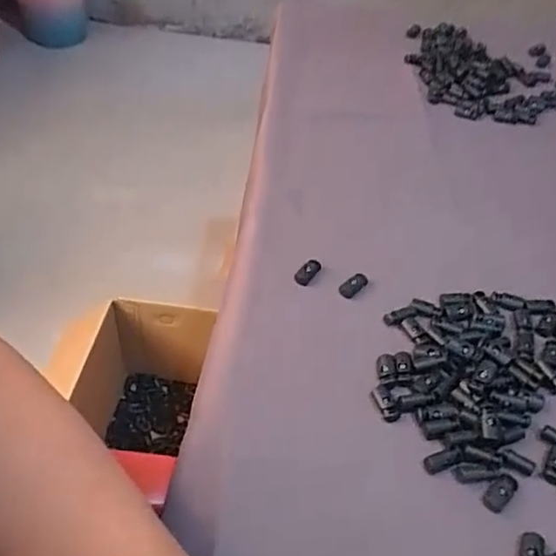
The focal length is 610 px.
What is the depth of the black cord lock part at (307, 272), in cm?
41.5
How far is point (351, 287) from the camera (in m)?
0.41
